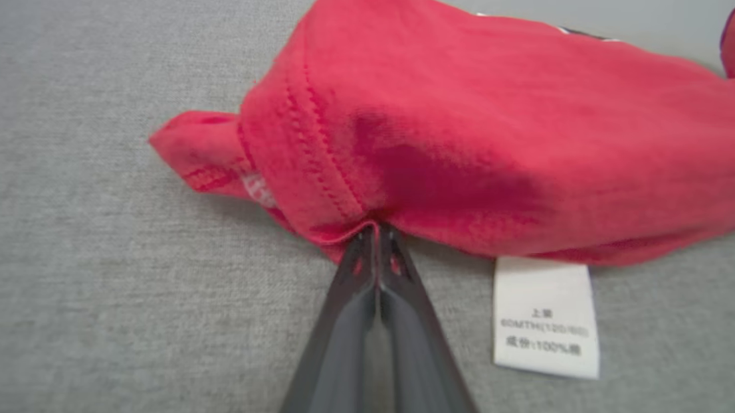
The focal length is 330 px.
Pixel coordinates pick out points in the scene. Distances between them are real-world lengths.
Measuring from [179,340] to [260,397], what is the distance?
0.97 inches

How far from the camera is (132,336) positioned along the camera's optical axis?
0.262ft

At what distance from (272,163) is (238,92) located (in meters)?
0.077

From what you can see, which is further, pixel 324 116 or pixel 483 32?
pixel 483 32

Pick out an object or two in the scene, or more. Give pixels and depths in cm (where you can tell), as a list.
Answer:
- garment (490, 141)
- label (546, 318): 9.0 cm

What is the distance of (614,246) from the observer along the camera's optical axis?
0.101 metres

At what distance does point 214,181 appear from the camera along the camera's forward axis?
9.0cm

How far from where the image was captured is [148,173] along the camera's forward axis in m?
0.109

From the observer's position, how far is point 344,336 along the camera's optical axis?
64 millimetres

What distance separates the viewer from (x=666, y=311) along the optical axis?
3.92 inches

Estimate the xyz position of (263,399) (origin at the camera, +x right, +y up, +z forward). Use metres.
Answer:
(-0.024, -0.045, 0.075)

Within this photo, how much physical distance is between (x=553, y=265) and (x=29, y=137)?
18.5 centimetres

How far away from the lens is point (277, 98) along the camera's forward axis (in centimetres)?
7.8

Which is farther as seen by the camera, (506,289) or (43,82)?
(43,82)

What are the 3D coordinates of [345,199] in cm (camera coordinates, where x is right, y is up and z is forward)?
(-0.6, 0.2, 8.5)

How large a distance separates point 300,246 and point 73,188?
75mm

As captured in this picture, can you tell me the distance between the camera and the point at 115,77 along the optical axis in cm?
14.0

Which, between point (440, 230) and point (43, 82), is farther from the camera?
point (43, 82)
